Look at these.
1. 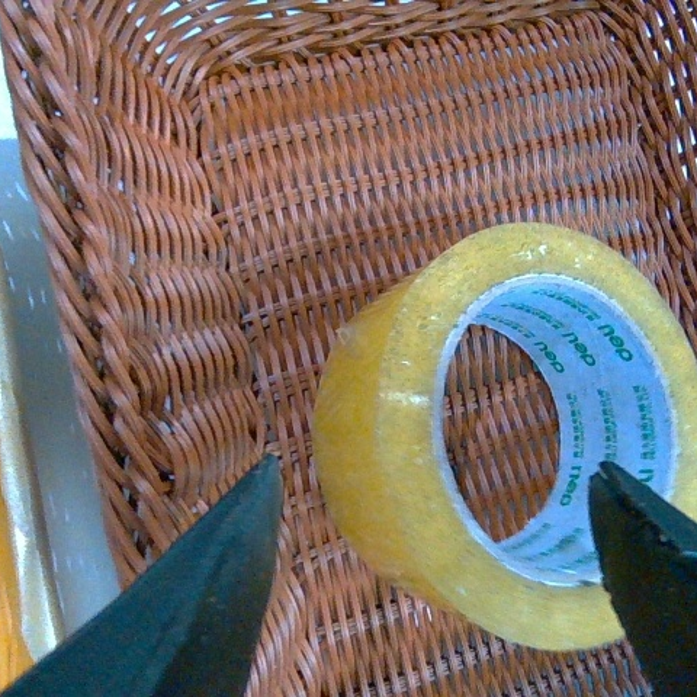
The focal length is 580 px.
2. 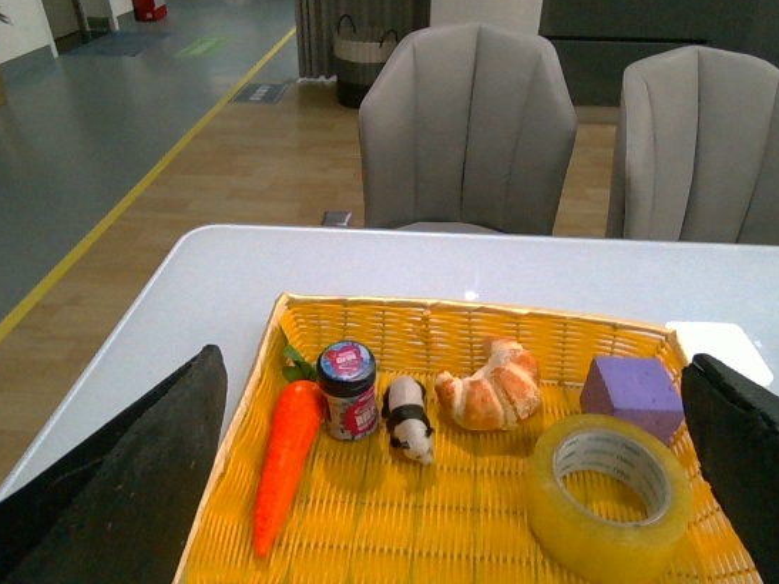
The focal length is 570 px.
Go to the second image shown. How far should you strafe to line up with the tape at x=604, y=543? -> That's 12.7 cm right.
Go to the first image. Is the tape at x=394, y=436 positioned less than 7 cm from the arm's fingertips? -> Yes
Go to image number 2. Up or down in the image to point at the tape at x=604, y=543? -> In the picture, down.
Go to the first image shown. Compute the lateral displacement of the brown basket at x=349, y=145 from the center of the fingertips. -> 1.9 cm left, more or less.
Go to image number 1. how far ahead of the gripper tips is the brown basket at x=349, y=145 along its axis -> Approximately 14.5 cm.
